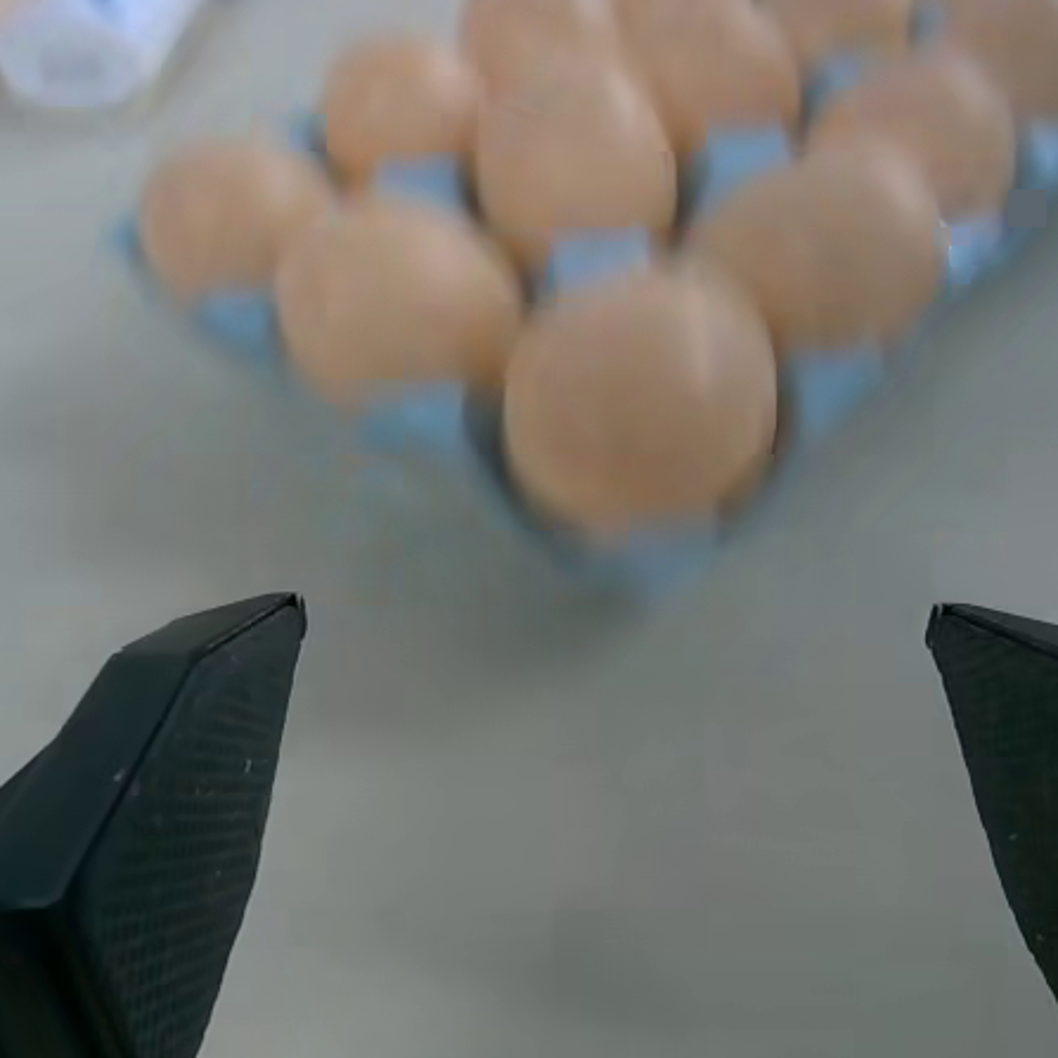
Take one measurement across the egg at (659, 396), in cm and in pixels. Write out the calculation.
Real span ≈ 4.3 cm
Edge pixels: (502, 435), (774, 369)
Span in pixels = √((774 - 502)² + (435 - 369)²) = 280 px
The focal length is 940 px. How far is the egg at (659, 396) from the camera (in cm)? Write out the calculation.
Distance from the camera = focal length × real span / span in pixels = 940 × 4.3 / 280 = 14.4 cm
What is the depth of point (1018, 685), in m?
0.084
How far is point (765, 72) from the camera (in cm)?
18.5
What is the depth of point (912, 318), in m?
0.157
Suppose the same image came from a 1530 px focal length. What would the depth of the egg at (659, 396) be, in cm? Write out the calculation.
Distance from the camera = focal length × real span / span in pixels = 1530 × 4.3 / 280 = 23.5 cm
